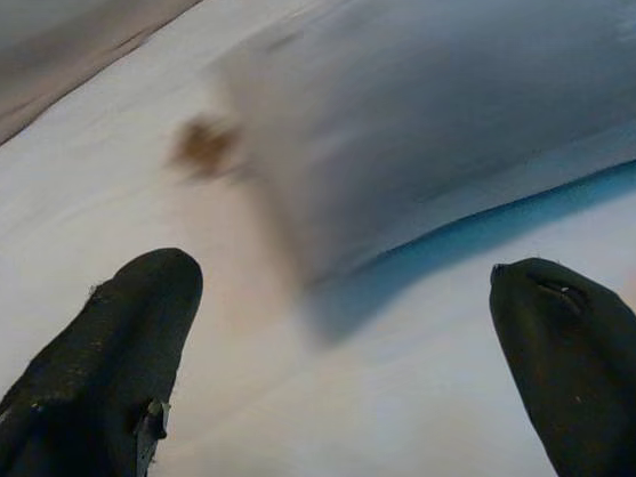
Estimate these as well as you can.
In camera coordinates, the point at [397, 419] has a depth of 19.7 cm.
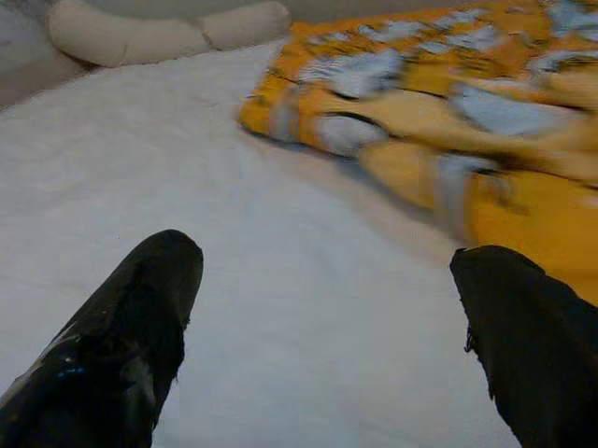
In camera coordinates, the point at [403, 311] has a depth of 23.1 cm.
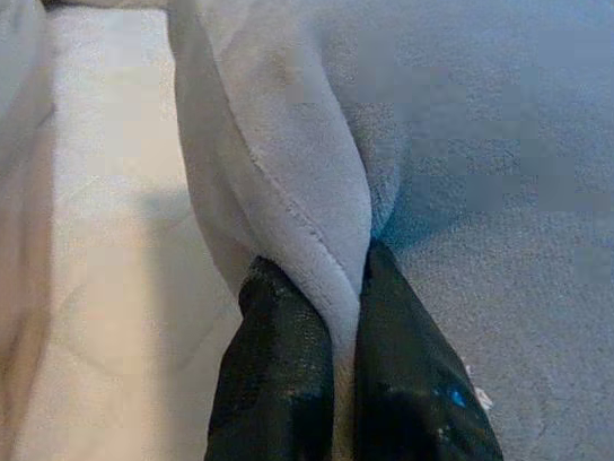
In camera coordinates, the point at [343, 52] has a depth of 10.1 cm.
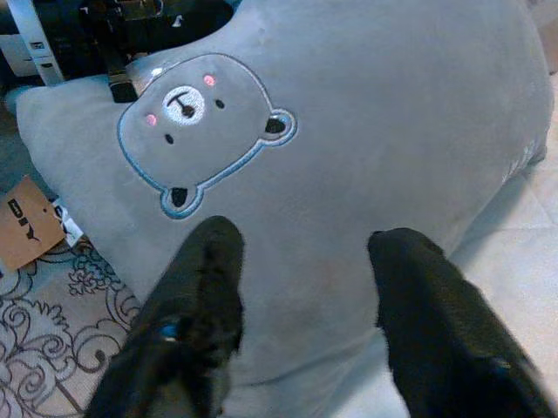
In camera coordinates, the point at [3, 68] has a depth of 18.7 cm.
